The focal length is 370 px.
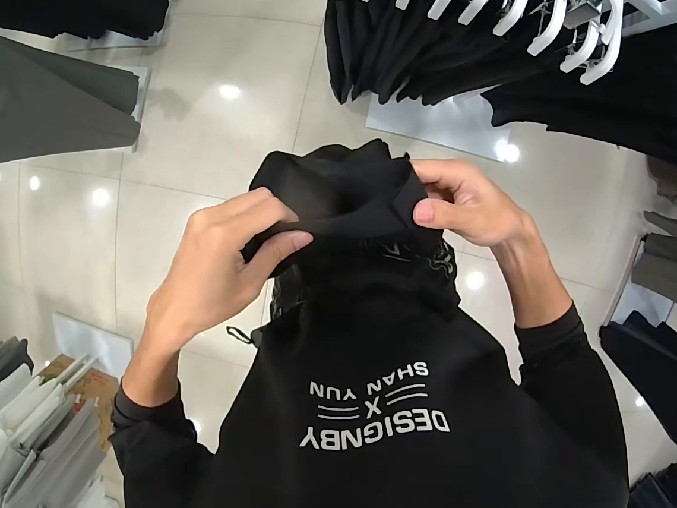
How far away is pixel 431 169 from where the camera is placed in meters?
0.279

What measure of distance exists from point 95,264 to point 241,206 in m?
1.729

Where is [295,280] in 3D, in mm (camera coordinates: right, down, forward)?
(-63, 39, 528)

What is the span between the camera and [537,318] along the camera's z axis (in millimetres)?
376

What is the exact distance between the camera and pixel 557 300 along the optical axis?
360 mm

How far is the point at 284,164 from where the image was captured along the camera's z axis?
14.03 inches

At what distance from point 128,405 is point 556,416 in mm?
425

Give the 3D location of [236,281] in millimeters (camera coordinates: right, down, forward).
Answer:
(-74, 20, 259)

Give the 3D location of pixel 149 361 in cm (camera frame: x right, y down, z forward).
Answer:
(-16.5, 9.4, 27.9)

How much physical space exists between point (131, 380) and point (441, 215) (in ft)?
1.071

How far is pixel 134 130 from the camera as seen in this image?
116.3 centimetres

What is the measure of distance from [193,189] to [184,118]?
0.324m

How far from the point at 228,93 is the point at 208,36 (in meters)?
0.298

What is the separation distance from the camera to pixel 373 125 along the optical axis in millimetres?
1372

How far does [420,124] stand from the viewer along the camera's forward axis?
4.482 feet

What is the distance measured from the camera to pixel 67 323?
163.7 cm

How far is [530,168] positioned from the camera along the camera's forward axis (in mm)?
1434
